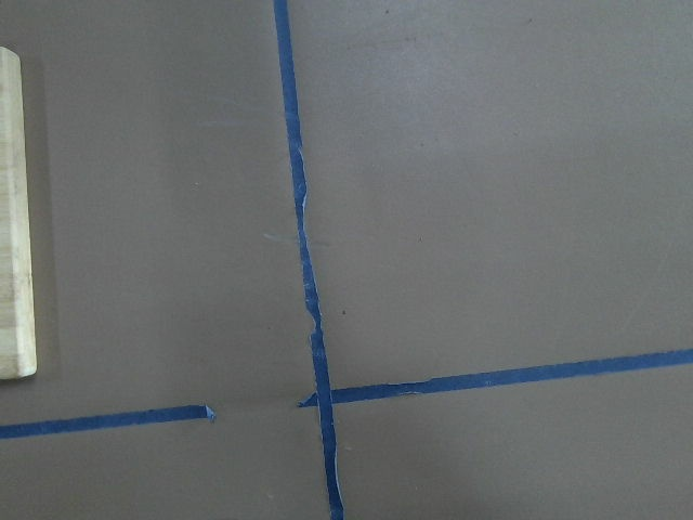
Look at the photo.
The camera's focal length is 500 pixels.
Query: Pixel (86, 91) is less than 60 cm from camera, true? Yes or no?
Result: Yes.
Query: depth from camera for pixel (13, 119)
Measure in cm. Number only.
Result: 36.7
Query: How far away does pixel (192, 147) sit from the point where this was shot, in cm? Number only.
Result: 36.7
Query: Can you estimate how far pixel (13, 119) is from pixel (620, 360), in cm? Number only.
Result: 46.5
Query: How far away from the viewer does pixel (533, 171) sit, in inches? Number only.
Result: 13.7
